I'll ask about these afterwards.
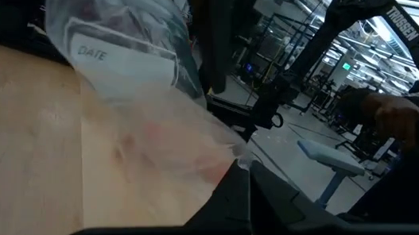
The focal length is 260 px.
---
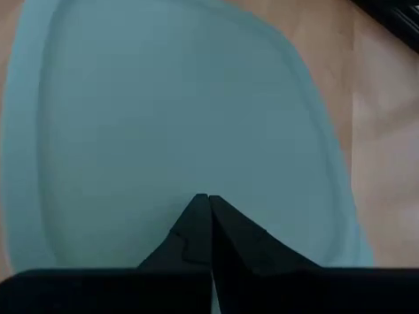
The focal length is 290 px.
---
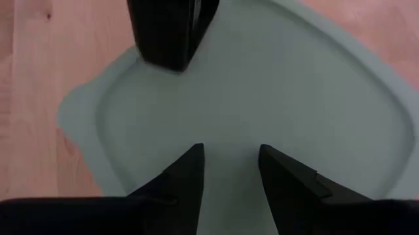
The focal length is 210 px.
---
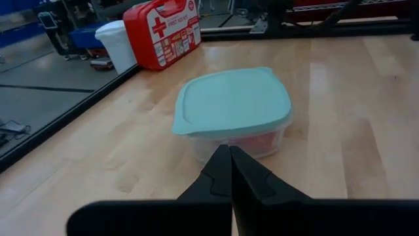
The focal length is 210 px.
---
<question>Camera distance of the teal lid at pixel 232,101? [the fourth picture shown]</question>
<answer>The depth of the teal lid at pixel 232,101 is 29.5 centimetres.</answer>
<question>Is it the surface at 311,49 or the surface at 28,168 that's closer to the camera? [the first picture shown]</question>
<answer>Looking at the surface at 311,49 and the surface at 28,168, what sits nearer the lens is the surface at 28,168.</answer>
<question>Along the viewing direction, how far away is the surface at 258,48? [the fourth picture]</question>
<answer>Measured from the camera, the surface at 258,48 is 64.7 centimetres away.</answer>
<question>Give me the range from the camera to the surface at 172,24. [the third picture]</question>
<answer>From the lens, the surface at 172,24 is about 8.0 centimetres away.</answer>
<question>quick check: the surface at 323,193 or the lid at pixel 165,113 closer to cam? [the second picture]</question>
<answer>Looking at the surface at 323,193 and the lid at pixel 165,113, what sits nearer the lens is the lid at pixel 165,113.</answer>
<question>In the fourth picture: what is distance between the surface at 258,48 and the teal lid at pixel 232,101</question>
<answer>The straight-line distance between the surface at 258,48 and the teal lid at pixel 232,101 is 41.7 centimetres.</answer>
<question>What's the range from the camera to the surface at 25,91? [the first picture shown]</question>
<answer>The z-distance from the camera to the surface at 25,91 is 35.5 centimetres.</answer>
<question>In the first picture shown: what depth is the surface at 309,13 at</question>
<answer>Along the camera's viewing axis, the surface at 309,13 is 457.7 centimetres out.</answer>
